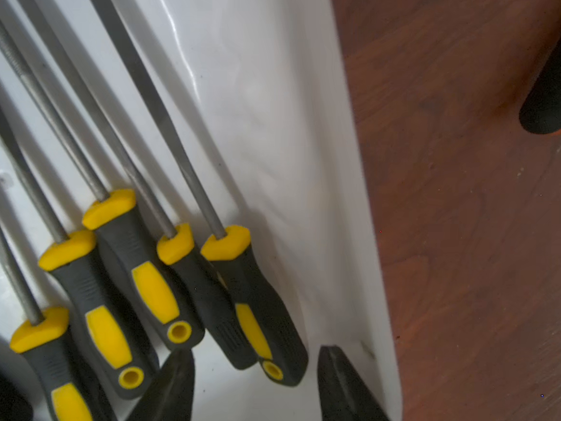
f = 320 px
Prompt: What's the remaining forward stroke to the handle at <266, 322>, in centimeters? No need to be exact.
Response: 2 centimeters

